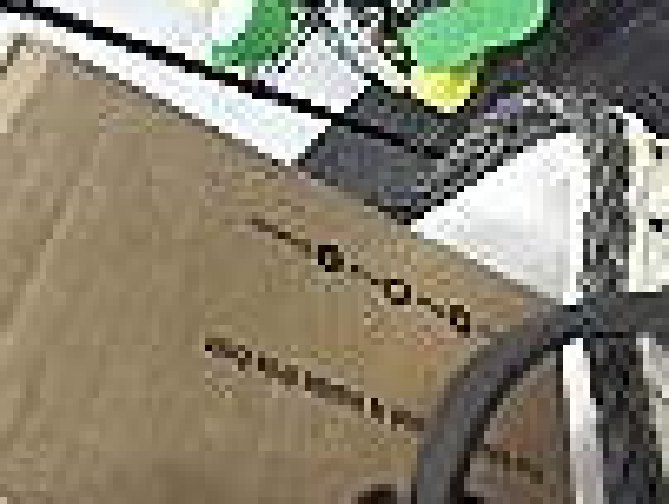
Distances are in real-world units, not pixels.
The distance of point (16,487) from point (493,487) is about 5 in.
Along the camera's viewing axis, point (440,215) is 10 in out.
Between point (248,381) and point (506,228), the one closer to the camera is point (248,381).
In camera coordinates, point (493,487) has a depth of 7 in.
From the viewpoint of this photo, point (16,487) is 5 in away.
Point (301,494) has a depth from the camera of 6 in.
